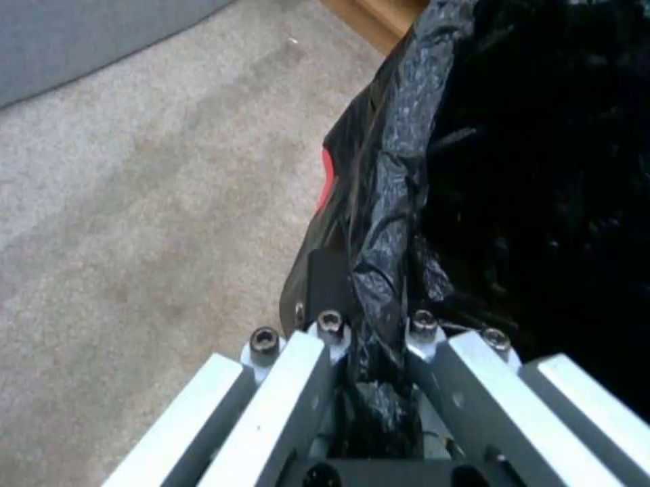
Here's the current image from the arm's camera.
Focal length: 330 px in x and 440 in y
How far off is pixel (x=175, y=30) from whoever took this picture?

approximately 0.587 meters

Distance from pixel (x=74, y=279) to pixel (x=9, y=410)?

approximately 0.107 meters

Report the depth value at pixel (x=86, y=298).

approximately 0.358 meters

what is distance of pixel (x=74, y=279) to the camera

approximately 0.363 meters

From where this photo was taken, how far away is pixel (x=57, y=119)?

approximately 0.439 meters

is pixel (x=132, y=138) closer than 0.2 meters to the camera
(yes/no)

no

Could you work out the distance between pixel (x=202, y=345) and pixel (x=132, y=138)?

approximately 0.257 meters

